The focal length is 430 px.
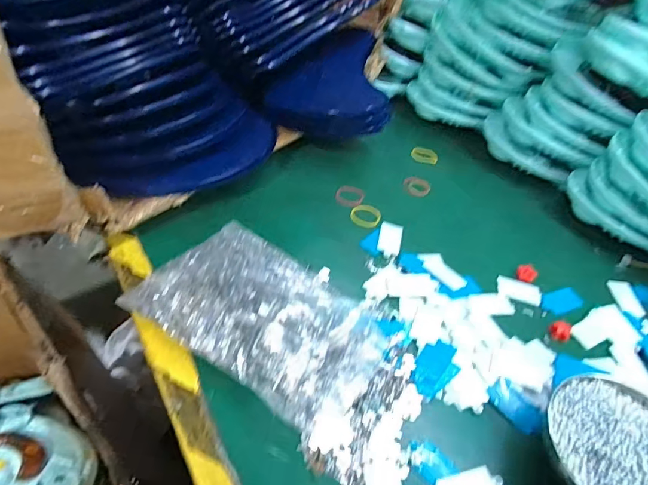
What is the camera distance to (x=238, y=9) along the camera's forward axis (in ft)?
2.525

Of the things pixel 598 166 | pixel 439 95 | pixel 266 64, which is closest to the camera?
pixel 598 166

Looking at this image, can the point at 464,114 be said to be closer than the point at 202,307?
No

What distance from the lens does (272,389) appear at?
1.429ft

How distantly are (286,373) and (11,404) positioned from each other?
30.30 inches

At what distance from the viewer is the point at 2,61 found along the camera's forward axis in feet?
1.723

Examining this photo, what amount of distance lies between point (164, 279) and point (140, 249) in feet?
0.270

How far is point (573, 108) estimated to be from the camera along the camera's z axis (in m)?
0.674

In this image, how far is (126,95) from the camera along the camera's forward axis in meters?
0.588

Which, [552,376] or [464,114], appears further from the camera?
[464,114]

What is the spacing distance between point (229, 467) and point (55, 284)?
1.100 m

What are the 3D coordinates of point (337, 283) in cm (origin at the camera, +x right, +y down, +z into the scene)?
(1.8, 5.4, 57.6)

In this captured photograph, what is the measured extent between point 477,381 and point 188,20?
2.268 ft

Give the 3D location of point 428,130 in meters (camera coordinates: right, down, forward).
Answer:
(0.214, -0.230, 0.888)

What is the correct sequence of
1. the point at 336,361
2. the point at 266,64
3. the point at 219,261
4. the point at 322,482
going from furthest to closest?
the point at 266,64 → the point at 219,261 → the point at 336,361 → the point at 322,482

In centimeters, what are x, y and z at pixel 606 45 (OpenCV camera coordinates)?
(39.0, -27.2, 59.9)

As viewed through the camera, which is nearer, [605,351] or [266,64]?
[605,351]

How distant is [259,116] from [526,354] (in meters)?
0.518

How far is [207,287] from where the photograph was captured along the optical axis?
48.9 cm

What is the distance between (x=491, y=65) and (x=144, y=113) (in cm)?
58.8

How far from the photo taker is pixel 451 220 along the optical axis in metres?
0.873

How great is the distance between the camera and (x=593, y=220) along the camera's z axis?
66.6 cm

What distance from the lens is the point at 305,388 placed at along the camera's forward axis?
1.472 feet
